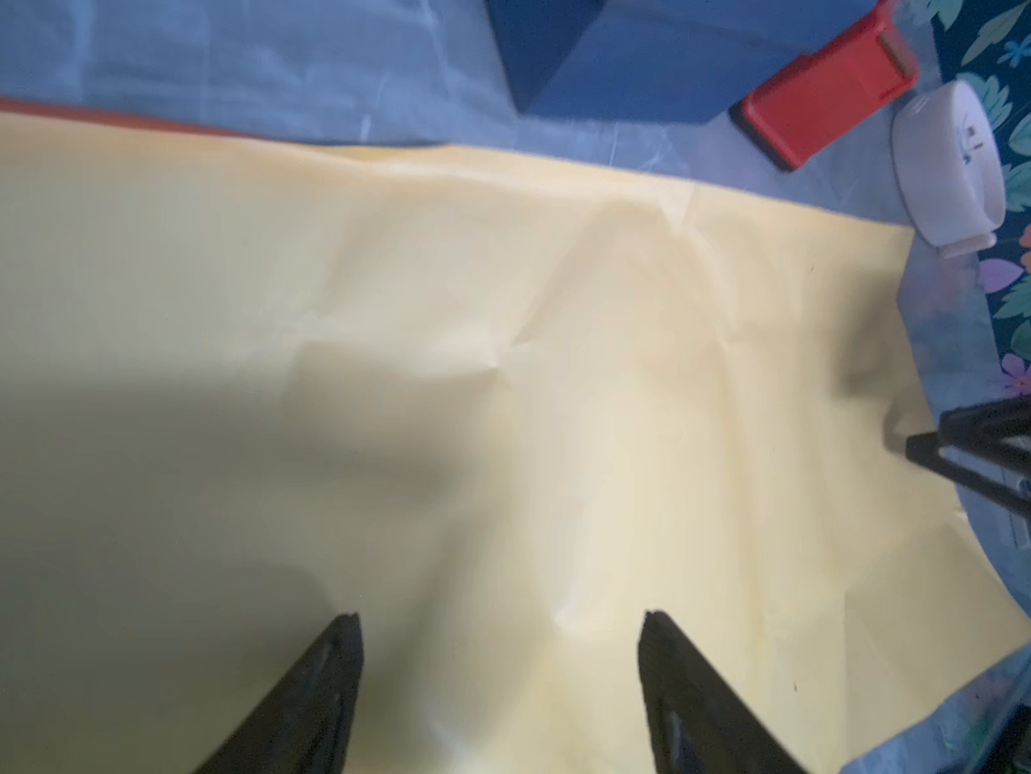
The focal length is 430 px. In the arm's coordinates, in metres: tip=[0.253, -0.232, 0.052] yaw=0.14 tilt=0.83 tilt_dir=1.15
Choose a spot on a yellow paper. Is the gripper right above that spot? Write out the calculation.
Yellow paper: at (502, 401)
Going straight down, the gripper lands at: (437, 599)
Offset right in the picture ≈ 0.018 m
Offset up in the picture ≈ 0.056 m
Picture right, in the arm's axes = (cos(yaw), sin(yaw)) = (cos(0.14), sin(0.14)) = (0.990, 0.140)
Picture up, in the arm's axes = (-sin(yaw), cos(yaw)) = (-0.140, 0.990)
Move = offset right × picture right + offset up × picture up = 0.018 × (0.990, 0.140) + 0.056 × (-0.140, 0.990) = (0.010, 0.058) m
Target = tip + move = (0.253, -0.232) + (0.010, 0.058) = (0.263, -0.174) m
Length of the move = √(0.010² + 0.058²) = 0.059 m
Lined up (within 0.02 m)? 0.059 ≥ 0.02, so no
